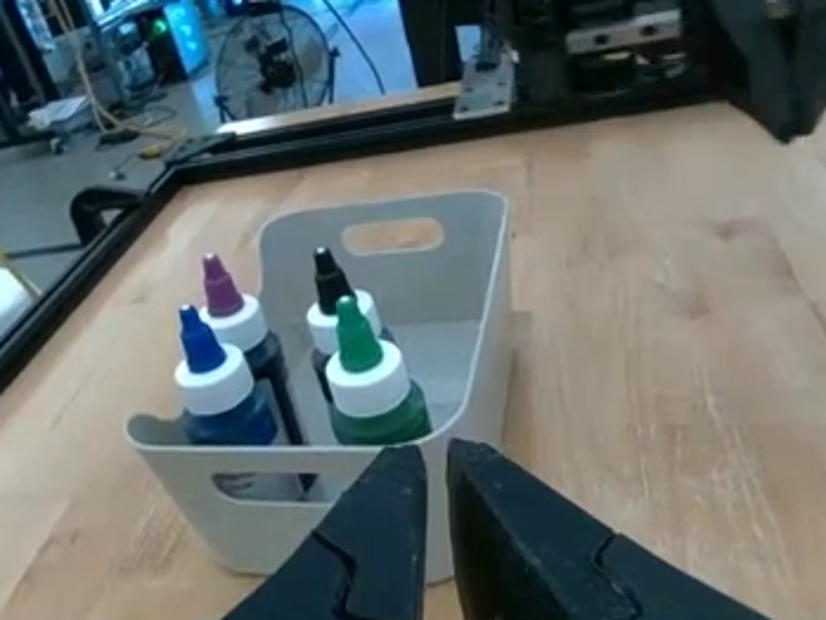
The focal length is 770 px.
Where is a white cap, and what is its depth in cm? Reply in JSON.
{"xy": [368, 391], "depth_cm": 26.2}
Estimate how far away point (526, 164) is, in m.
0.645
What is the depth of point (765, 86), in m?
0.281
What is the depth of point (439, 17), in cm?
115.4
